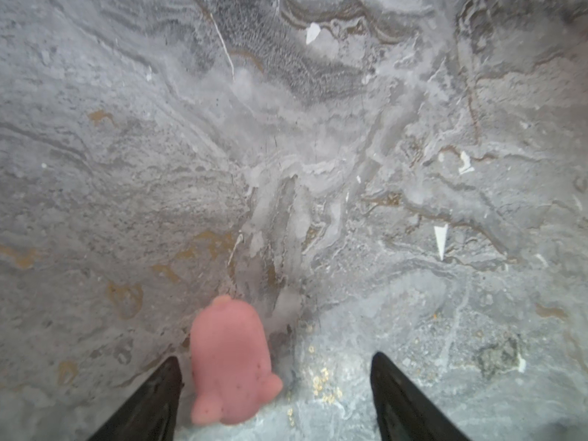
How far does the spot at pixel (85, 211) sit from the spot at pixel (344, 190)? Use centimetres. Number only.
12.0

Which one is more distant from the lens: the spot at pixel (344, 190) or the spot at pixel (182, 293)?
spot at pixel (344, 190)

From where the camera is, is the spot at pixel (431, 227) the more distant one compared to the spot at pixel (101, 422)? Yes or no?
yes

